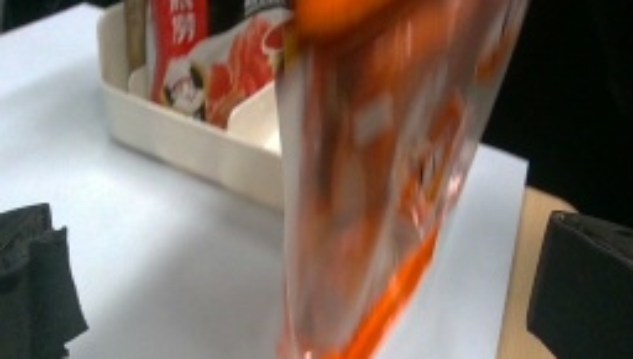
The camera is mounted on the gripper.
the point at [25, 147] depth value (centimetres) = 37
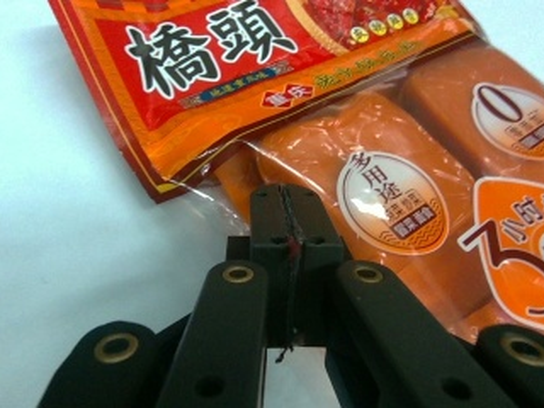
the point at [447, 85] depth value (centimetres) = 13
